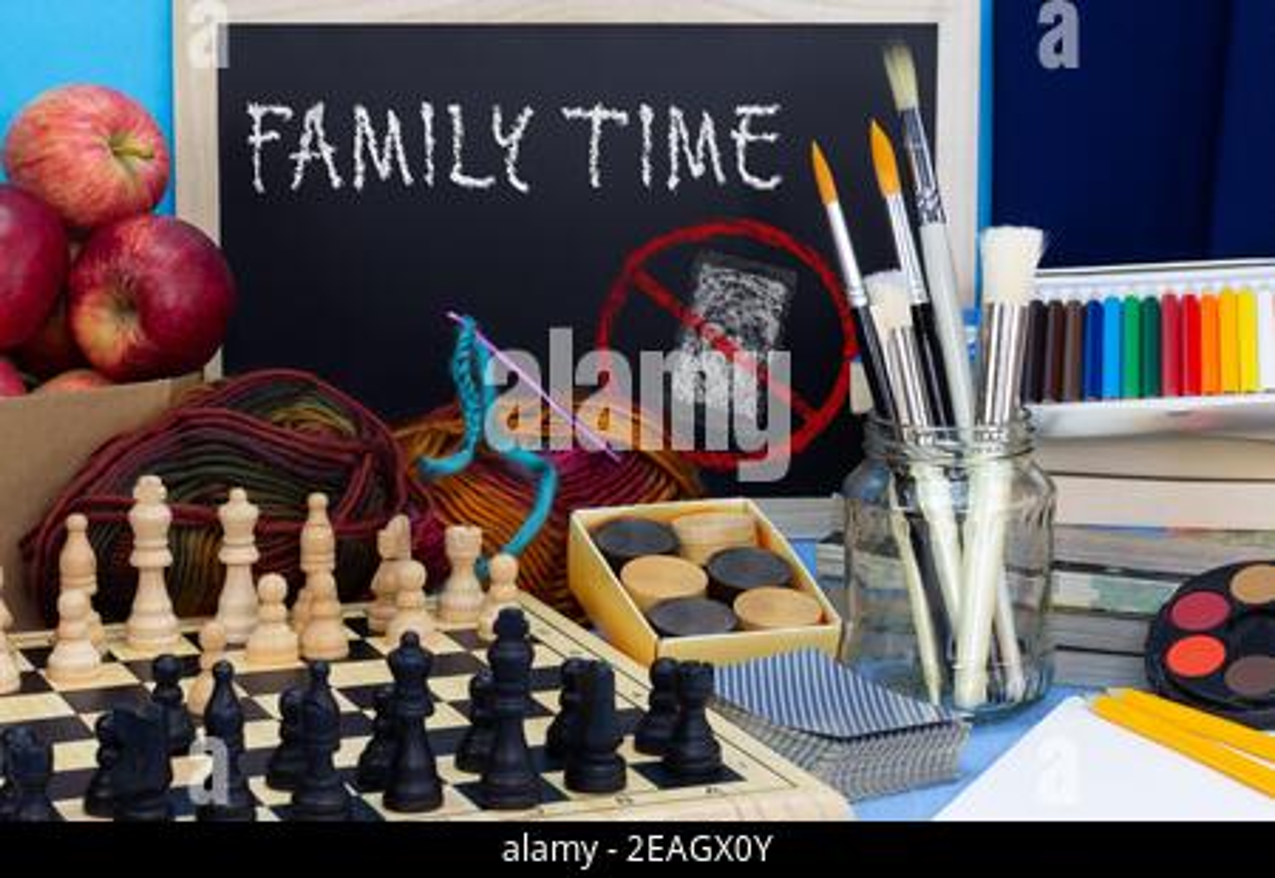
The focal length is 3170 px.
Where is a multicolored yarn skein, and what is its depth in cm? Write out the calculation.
Location: (222, 457)
Edges: (24, 542), (395, 446)
Apparent span = √((395 - 24)² + (542 - 446)²) = 383 px
Physical span ≈ 14.5 cm
Distance from the camera = focal length · physical span / apparent span = 3170 · 14.5 / 383 = 120.0 cm
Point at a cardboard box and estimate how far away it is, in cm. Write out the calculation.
Location: (636, 621)
Edges: (568, 567), (840, 627)
Apparent span = √((840 - 568)² + (627 - 567)²) = 279 px
Physical span ≈ 10.4 cm
Distance from the camera = focal length · physical span / apparent span = 3170 · 10.4 / 279 = 118.2 cm
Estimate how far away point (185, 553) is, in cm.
118.6
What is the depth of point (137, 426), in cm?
120.1
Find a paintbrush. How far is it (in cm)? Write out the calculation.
Location: (995, 471)
Edges: (978, 703), (1012, 227)
Apparent span = √((1012 - 978)² + (703 - 227)²) = 477 px
Physical span ≈ 17.2 cm
Distance from the camera = focal length · physical span / apparent span = 3170 · 17.2 / 477 = 114.3 cm
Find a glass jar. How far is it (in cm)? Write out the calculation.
Location: (950, 565)
Edges: (936, 429), (967, 715)
Apparent span = √((967 - 936)² + (715 - 429)²) = 288 px
Physical span ≈ 10.4 cm
Distance from the camera = focal length · physical span / apparent span = 3170 · 10.4 / 288 = 114.5 cm
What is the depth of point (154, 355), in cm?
123.5
